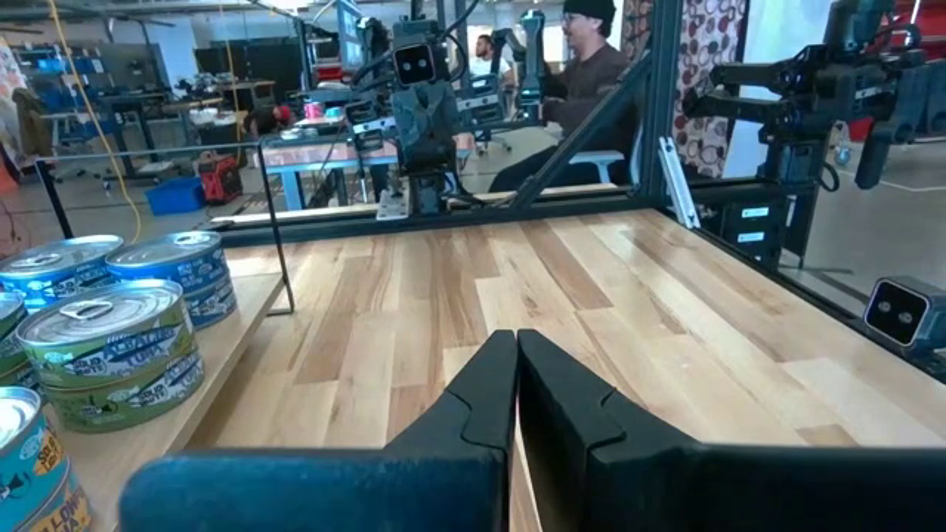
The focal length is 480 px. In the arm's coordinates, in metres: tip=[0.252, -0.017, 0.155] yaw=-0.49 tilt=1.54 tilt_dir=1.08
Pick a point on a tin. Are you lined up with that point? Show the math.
Tin: at (107, 334)
Where the gripper would land, going straight down: below the image
Error right in the image ~ -0.226 m
Error up in the image ~ 0.141 m
Image right, in the arm's axes = (cos(yaw), sin(yaw)) = (cos(-0.49), sin(-0.49)) = (0.882, -0.471)
Image up, in the arm's axes = (-sin(yaw), cos(yaw)) = (0.471, 0.882)
Move = error right * image right + error up * image up = -0.226 * (0.882, -0.471) + 0.141 * (0.471, 0.882) = (-0.133, 0.231) m
Target = tip + move = (0.252, -0.017) + (-0.133, 0.231) = (0.119, 0.214) m
Distance to move = sqrt((-0.133)**2 + 0.231**2) = 0.267 m
Lined up (within 0.02 m)? 0.267 >= 0.02, so no
